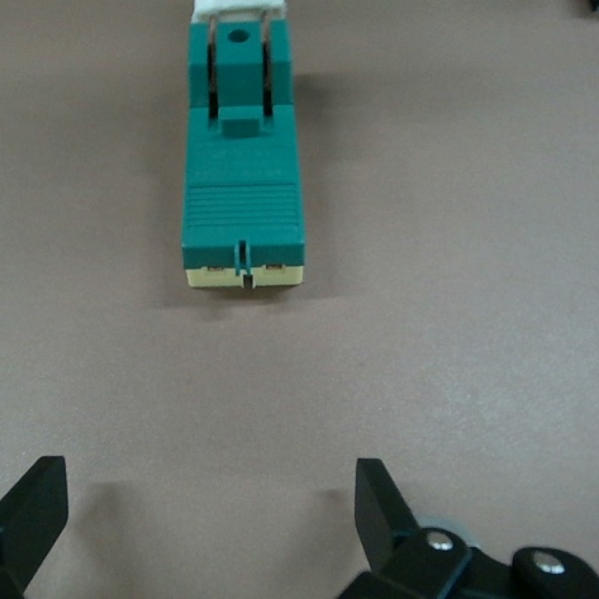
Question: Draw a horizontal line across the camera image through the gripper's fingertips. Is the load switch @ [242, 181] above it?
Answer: Yes.

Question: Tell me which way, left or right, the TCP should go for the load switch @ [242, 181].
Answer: Right, as far as I can tell.

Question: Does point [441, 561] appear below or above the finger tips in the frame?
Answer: In the frame, point [441, 561] is below the finger tips.

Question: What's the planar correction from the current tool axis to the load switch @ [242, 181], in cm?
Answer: You'd move 1.0cm to the right and 10.4cm up.

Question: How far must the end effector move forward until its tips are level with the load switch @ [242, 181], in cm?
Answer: About 2.4cm along the axis.

